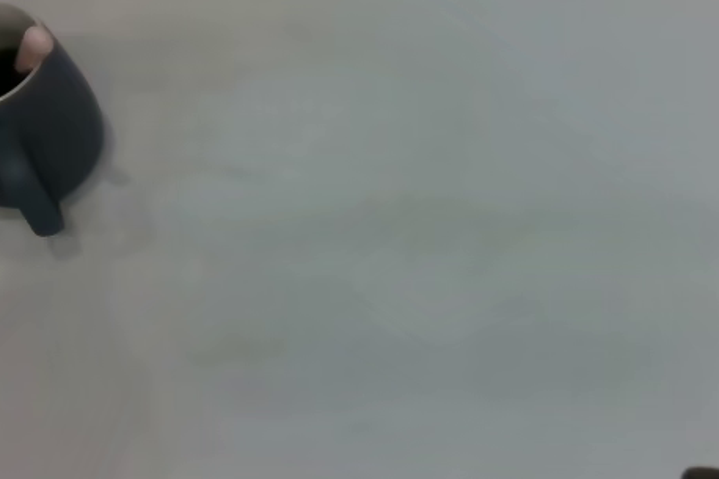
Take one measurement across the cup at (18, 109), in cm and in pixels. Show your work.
Physical size ≈ 11.0 cm
Edge pixels: (18, 8), (18, 209)
Size in the image = 209 - 8 = 201 px
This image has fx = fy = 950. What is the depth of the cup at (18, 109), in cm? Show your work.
Distance from the camera = focal length * physical size / size in the image = 950 * 11.0 / 201 = 52.0 cm
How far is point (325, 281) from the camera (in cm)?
52.7
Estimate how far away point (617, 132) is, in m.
0.579
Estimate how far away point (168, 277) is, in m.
0.528
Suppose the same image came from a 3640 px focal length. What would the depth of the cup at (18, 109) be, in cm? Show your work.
Distance from the camera = focal length * physical size / size in the image = 3640 * 11.0 / 201 = 199.2 cm
